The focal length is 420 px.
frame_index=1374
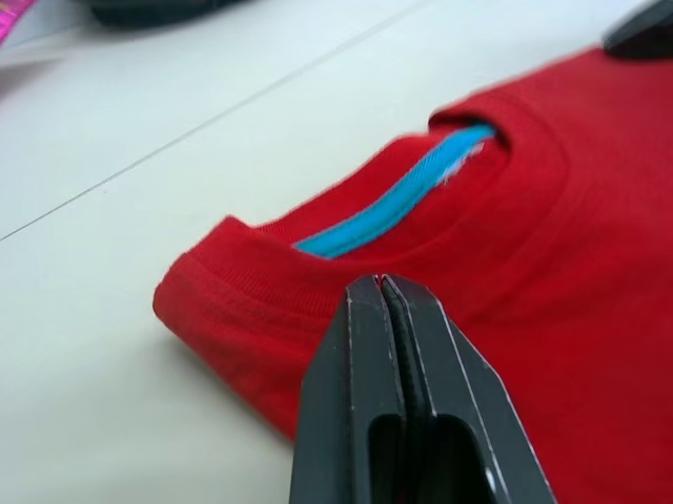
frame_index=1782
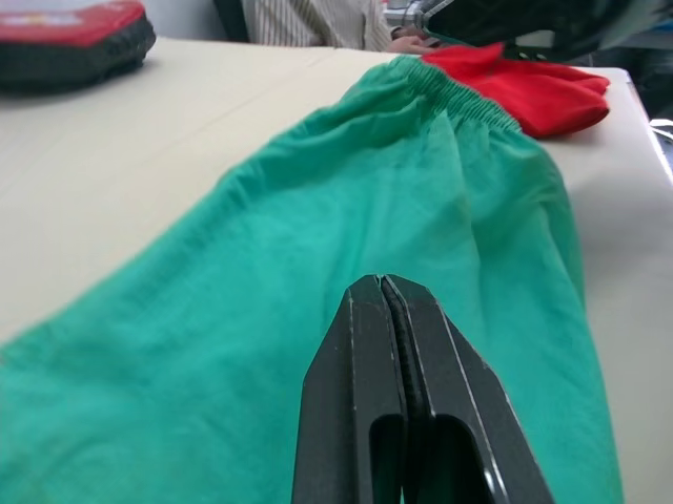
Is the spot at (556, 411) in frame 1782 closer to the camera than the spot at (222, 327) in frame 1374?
nope
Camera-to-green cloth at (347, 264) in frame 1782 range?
~7.6 inches
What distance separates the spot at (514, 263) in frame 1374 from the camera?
~4.2 inches
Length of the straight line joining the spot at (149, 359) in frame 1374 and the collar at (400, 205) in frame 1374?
~3.3 inches
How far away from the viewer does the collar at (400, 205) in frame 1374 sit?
~5.0 inches
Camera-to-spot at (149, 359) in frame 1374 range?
~4.6 inches
